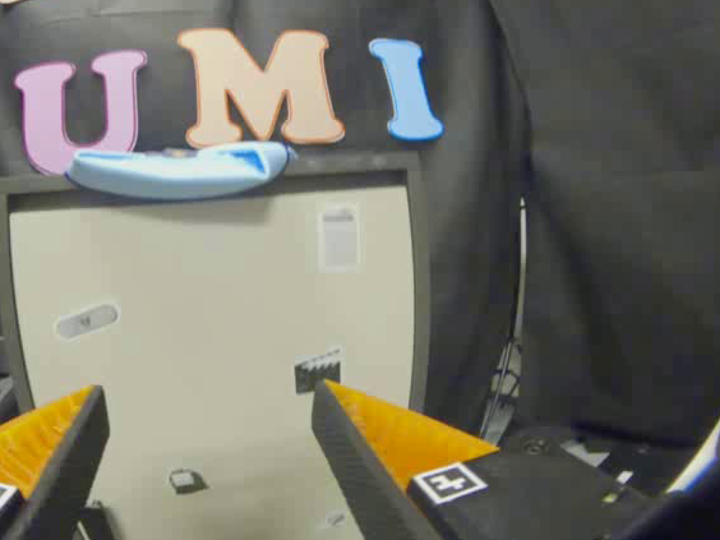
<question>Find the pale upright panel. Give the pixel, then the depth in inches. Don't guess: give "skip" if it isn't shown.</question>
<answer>(216,342), 11.1in</answer>
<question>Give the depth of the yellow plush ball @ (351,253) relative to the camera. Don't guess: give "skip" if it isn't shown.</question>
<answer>skip</answer>
